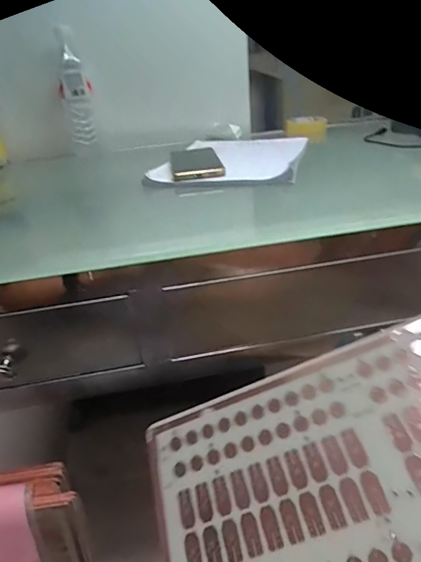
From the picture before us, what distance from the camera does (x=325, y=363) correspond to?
0.27 metres

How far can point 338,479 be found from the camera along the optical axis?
0.23m

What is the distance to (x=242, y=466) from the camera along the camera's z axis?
0.835 ft

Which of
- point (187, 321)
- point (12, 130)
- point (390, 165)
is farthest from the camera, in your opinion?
point (12, 130)

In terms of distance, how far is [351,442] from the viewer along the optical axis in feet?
0.79

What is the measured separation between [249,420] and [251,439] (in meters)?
0.01

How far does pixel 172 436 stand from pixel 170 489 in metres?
0.03

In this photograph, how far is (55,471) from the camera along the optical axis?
1.516 ft

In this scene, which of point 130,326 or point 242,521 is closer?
point 242,521

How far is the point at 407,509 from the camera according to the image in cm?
21.1

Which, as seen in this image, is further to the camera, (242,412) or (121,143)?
(121,143)

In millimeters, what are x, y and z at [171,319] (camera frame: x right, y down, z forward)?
(-55, 54, 601)

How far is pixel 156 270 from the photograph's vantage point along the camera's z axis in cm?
55.1

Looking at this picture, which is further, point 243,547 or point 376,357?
point 376,357

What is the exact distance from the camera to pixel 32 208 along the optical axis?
81.6 cm

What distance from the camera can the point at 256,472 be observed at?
0.818 feet

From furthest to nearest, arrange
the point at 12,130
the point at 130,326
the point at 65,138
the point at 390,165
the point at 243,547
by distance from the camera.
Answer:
the point at 65,138
the point at 12,130
the point at 390,165
the point at 130,326
the point at 243,547

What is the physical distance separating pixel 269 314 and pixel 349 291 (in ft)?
0.48

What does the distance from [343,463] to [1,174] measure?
0.86 metres

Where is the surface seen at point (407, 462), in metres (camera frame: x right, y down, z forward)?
(0.104, 0.096, 0.223)

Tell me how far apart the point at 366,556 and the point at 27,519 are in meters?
0.36

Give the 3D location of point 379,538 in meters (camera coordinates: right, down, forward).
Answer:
(0.083, 0.127, 0.208)

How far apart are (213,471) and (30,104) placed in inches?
37.12
